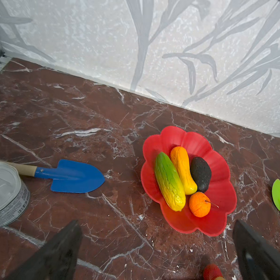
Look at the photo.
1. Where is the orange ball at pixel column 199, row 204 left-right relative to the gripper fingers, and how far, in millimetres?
98 millimetres to the right
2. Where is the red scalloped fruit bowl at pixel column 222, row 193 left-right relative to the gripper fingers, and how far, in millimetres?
170 millimetres to the right
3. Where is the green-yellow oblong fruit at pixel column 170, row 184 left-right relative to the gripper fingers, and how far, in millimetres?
32 millimetres to the right
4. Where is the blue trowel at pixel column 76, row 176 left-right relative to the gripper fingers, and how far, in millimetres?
158 millimetres to the left
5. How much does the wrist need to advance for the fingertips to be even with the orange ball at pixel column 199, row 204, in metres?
approx. 0.188 metres
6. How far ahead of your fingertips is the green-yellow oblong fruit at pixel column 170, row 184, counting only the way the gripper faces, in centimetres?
approx. 20.1 centimetres
